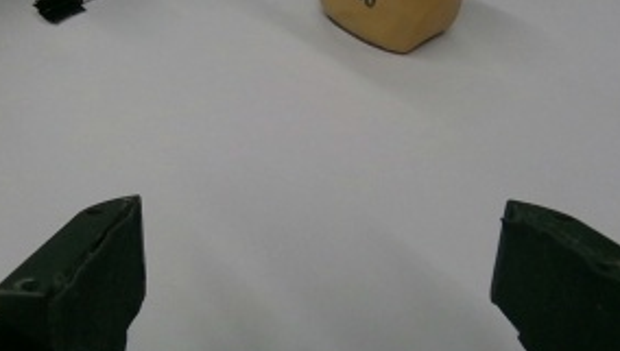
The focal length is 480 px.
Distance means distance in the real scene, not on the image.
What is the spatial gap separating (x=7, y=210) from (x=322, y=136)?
0.474 feet

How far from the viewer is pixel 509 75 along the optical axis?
27.8 centimetres

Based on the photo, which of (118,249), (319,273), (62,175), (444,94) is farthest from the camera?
(444,94)

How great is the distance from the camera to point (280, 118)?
0.24 metres

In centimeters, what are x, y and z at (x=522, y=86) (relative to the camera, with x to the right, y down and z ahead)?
(11.7, -4.9, 27.3)

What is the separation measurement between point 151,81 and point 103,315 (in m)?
0.20

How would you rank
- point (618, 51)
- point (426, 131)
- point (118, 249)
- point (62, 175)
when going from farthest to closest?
point (618, 51), point (426, 131), point (62, 175), point (118, 249)

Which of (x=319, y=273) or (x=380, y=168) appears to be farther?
(x=380, y=168)

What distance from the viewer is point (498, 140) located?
24.0 centimetres

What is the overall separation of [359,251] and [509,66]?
16.4cm

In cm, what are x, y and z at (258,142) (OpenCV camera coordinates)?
(-2.5, -1.6, 22.7)

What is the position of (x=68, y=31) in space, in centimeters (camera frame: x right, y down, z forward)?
(-15.0, -9.0, 28.5)

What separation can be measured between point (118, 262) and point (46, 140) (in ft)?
0.56

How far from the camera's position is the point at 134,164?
213 mm

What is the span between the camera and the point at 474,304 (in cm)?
17.8

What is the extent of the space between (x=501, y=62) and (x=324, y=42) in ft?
0.34

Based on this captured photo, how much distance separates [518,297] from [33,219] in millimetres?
183

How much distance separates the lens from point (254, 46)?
28.2 centimetres

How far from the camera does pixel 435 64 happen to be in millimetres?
282

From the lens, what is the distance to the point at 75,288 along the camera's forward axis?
0.218ft

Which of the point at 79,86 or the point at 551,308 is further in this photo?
the point at 79,86

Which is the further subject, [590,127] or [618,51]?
[618,51]

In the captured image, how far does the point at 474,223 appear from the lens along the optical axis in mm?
204
